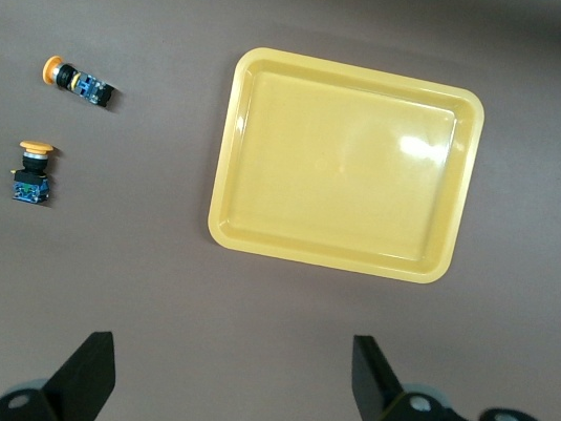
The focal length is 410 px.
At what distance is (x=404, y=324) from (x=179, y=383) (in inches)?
13.19

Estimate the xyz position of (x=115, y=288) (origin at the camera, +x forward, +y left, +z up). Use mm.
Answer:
(565, 232, -109)

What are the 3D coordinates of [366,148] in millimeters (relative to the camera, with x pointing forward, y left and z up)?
(559, -117, 85)

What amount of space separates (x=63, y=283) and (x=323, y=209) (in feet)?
1.24

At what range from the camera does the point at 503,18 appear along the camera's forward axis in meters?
0.55

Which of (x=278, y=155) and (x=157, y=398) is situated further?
(x=157, y=398)

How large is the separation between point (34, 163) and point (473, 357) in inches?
26.40

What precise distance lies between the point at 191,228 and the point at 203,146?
0.11 meters

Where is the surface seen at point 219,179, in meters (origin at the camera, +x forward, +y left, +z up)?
(0.525, 0.079, 0.041)

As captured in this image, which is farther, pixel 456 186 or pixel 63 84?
pixel 456 186

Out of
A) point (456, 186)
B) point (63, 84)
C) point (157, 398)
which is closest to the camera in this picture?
point (63, 84)

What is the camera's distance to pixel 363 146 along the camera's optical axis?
55.9 cm

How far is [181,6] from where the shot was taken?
20.49 inches

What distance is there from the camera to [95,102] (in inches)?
19.96

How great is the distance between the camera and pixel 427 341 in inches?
23.71

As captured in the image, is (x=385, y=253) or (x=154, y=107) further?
(x=385, y=253)

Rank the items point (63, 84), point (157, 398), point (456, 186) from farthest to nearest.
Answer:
1. point (157, 398)
2. point (456, 186)
3. point (63, 84)

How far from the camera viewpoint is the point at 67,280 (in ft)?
1.83

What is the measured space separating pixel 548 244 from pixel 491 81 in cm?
24.7

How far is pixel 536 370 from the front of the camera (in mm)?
618

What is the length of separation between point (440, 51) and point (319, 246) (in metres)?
0.31

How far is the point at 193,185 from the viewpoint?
0.55m

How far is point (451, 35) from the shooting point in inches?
21.54
